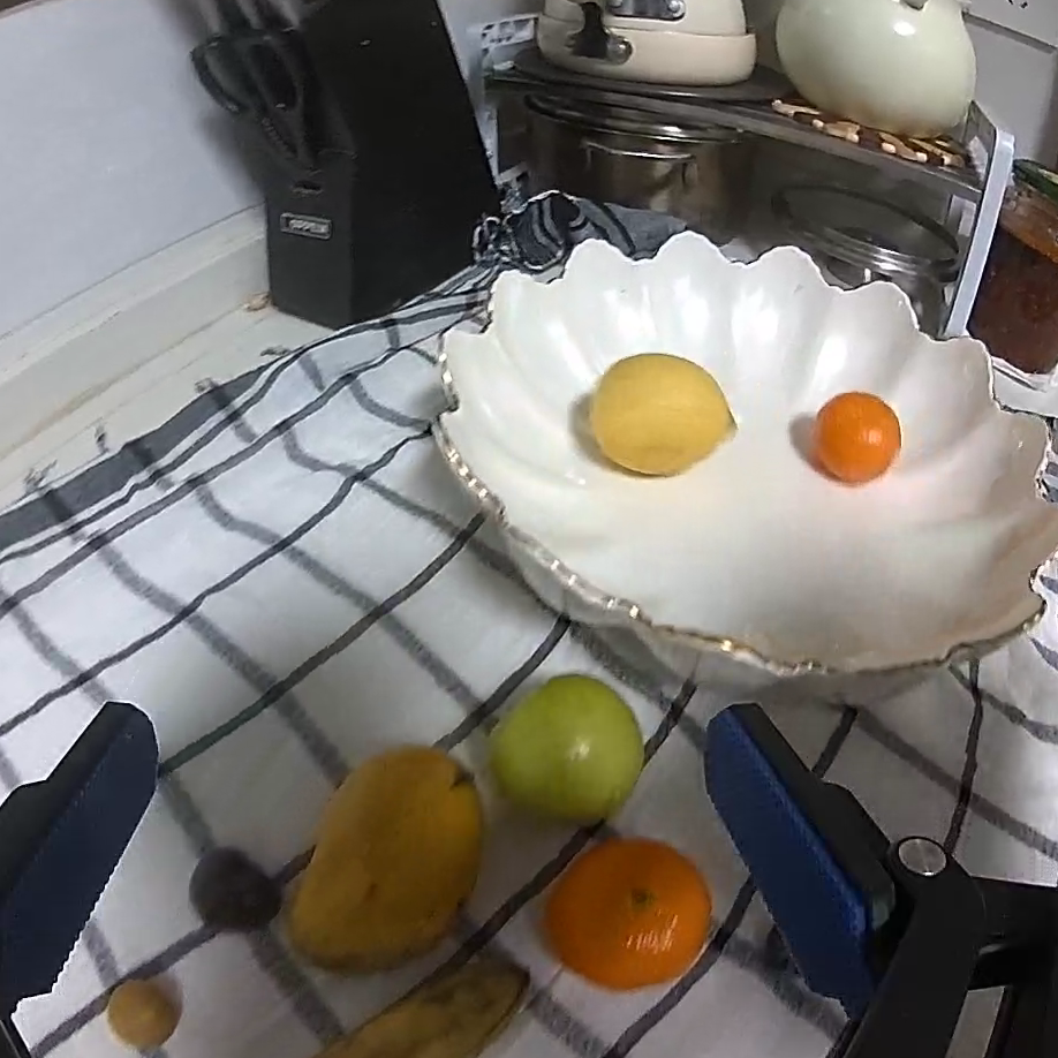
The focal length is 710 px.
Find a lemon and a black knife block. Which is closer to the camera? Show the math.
Lemon: at (658, 408), depth ~ 29.2 cm
Black knife block: at (377, 226), depth ~ 40.0 cm
Comparison: 29.2 < 40.0
Answer: lemon
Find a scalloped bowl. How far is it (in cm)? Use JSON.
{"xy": [761, 574], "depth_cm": 27.4}
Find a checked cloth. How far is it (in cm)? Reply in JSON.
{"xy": [280, 574], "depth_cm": 30.2}
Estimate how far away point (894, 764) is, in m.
0.211
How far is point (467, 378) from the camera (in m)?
0.297
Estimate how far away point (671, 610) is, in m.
0.262
